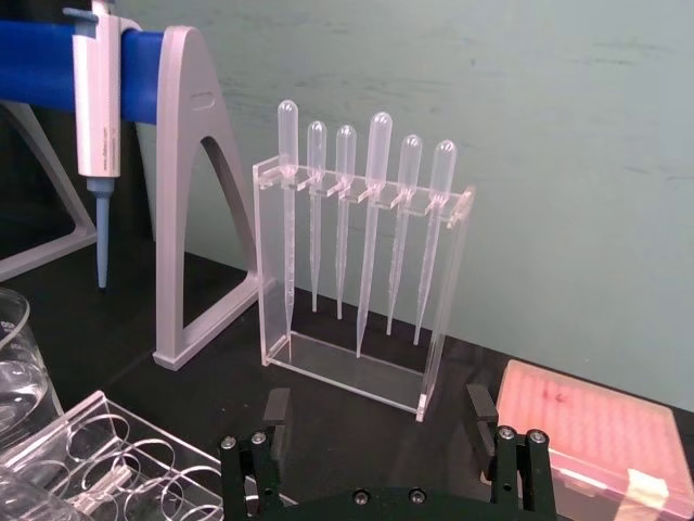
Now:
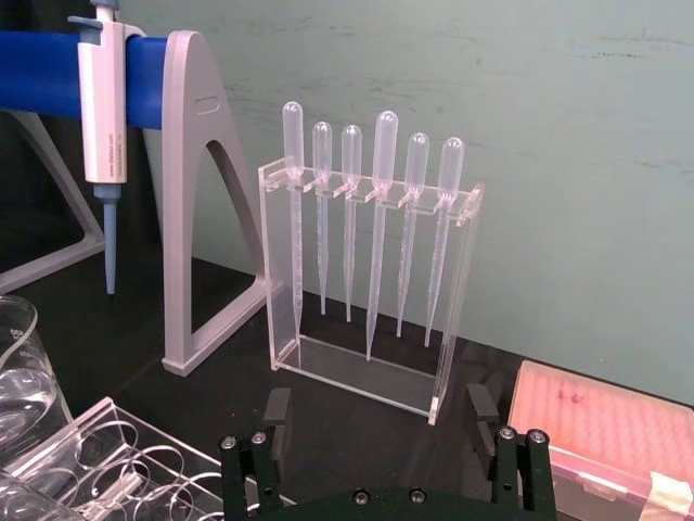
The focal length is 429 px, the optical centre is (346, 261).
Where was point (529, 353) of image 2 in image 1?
[516, 352]
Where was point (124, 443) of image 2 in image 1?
[115, 436]
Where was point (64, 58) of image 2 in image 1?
[59, 50]
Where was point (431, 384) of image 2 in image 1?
[419, 382]
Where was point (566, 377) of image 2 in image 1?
[551, 376]
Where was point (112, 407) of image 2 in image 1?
[103, 400]
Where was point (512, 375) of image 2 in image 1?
[498, 373]
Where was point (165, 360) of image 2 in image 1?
[156, 355]
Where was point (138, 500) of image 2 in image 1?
[129, 493]
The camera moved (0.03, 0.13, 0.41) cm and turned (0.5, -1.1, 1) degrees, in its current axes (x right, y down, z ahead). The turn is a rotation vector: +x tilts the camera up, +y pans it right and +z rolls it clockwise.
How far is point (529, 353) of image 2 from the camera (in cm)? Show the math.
In image 1: (516, 352)
Lens distortion: small
Corrected for the turn = (516, 352) rotated by (-0.5, 1.1, -1) degrees = (528, 354)
Shift in x = 528 - 529 = -1 px, too small to triangulate
Depth by eye ≈ 76.4 cm
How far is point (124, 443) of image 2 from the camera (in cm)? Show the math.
In image 1: (115, 436)
Lens distortion: small
Corrected for the turn = (115, 436) rotated by (-0.5, 1.1, -1) degrees = (128, 443)
Shift in x = 128 - 124 = 4 px, too small to triangulate
Depth by eye ≈ 29.5 cm
